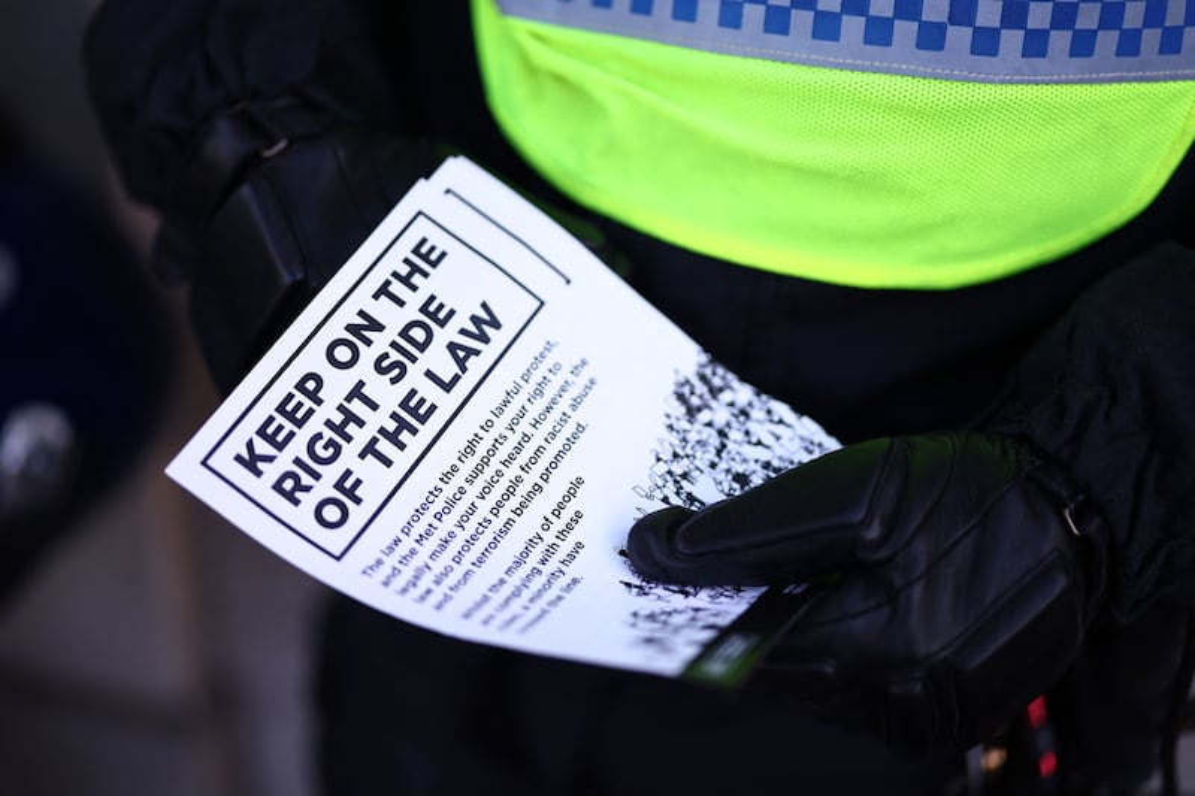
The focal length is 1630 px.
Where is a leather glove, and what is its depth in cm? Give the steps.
Location: (905, 581)
Edges: (628, 550), (1098, 599)
Span in pixels = √((1098 − 628)² + (599 − 550)²) = 473 px
True span ≈ 16.0 cm
Depth = focal length × true span / span in pixels = 1630 × 16.0 / 473 = 55.1 cm
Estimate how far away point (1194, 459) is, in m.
0.54
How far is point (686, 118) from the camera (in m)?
0.55
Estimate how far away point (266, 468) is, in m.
0.53
